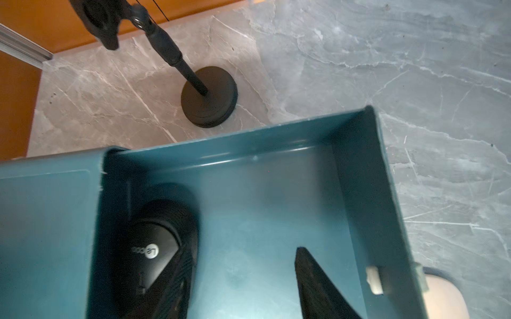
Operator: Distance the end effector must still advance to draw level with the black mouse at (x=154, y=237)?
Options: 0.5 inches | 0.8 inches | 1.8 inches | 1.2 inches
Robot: 1.2 inches
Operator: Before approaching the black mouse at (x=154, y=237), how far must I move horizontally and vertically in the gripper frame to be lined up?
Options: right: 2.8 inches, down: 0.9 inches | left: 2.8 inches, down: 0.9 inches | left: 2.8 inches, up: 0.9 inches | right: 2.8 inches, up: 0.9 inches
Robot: left: 2.8 inches, down: 0.9 inches
